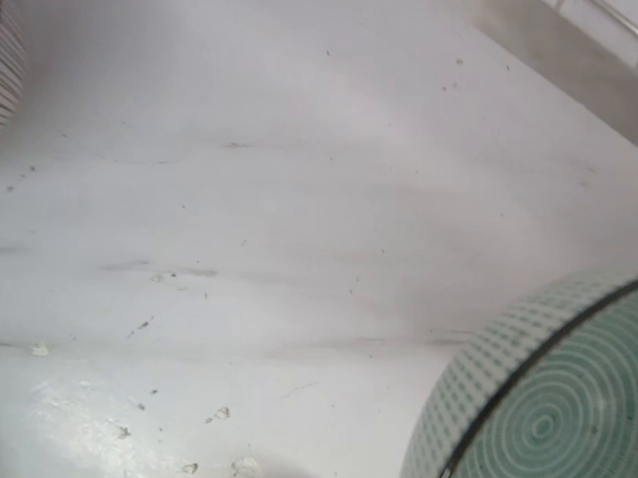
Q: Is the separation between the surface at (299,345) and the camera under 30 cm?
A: Yes
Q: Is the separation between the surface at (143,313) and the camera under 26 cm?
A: Yes
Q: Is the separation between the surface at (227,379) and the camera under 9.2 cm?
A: No
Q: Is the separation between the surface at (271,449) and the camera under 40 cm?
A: Yes
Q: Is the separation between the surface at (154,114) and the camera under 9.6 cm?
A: No
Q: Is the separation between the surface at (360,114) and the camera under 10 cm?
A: No
